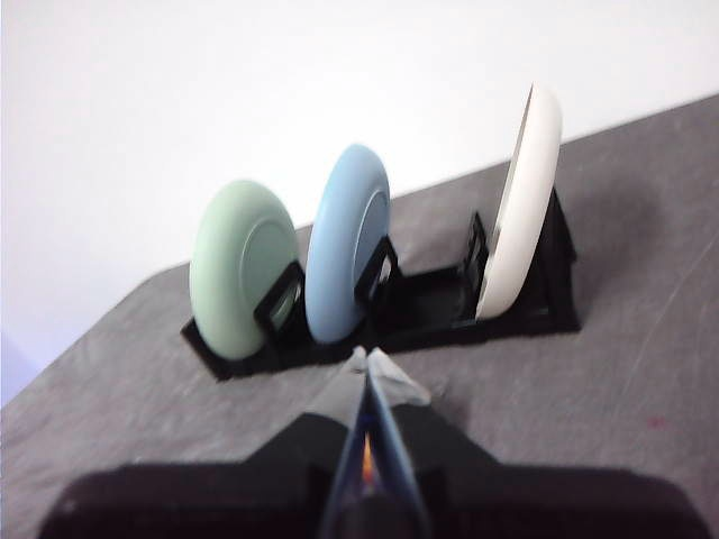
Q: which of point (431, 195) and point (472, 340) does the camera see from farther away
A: point (431, 195)
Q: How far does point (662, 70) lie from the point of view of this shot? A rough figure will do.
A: 644mm
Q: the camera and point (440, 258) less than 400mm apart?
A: no
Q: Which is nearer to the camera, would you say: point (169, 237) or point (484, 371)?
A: point (484, 371)
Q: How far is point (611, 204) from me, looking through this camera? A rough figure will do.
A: 530mm
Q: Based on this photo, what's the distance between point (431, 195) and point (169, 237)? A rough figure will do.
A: 557mm
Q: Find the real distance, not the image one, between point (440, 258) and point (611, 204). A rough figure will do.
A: 189mm
